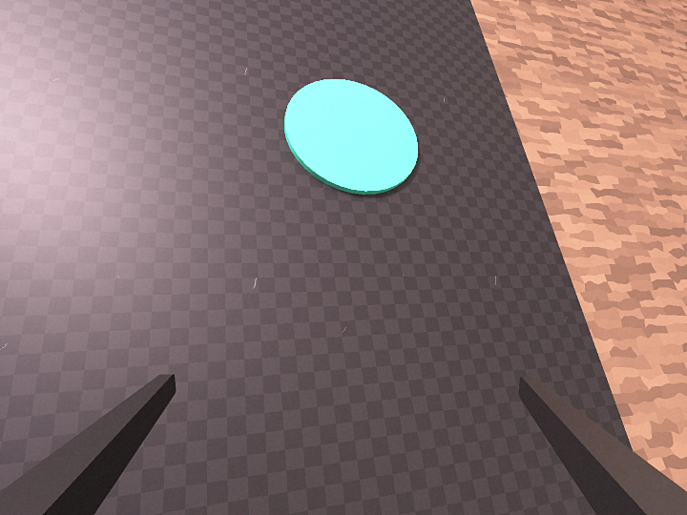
Q1. Tell me how far it is between point [559, 478] and the coaster at [350, 136]. In centimetres, please.
A1. 24.2

Q2. Which of point [605, 263] and the coaster at [350, 136] is at the front, depth-wise?
A2. coaster at [350, 136]

Q3. What is the distance between the camera and point [163, 108]? In centimetres, please.
A3. 25.9

Q4. Looking at this photo, what's the depth of point [559, 478]? In centimetres, please.
A4. 23.4

Q5. Camera-to-point [431, 406] range? In centimetres, please.
A5. 22.9

